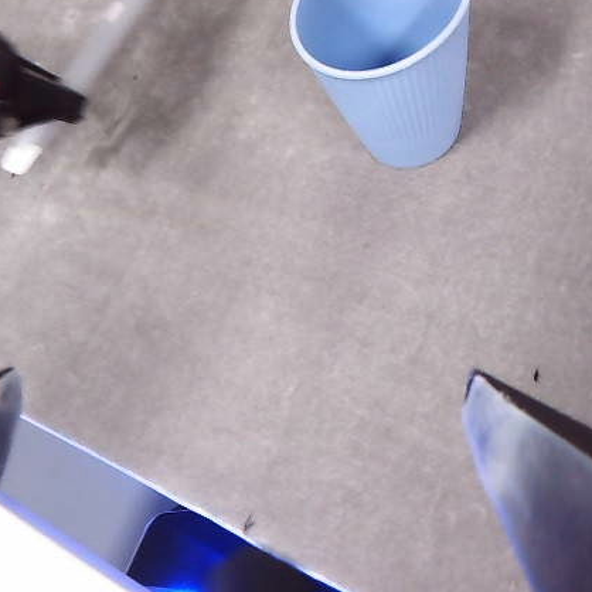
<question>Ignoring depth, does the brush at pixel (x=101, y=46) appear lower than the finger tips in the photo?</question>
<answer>no</answer>
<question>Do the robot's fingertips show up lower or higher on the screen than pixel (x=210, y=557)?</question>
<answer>higher</answer>
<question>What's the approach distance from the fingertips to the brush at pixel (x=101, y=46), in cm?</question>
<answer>approximately 42.3 centimetres</answer>
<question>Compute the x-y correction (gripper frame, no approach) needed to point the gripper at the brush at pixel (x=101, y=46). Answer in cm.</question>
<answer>11.4 centimetres to the left; 4.8 centimetres up</answer>
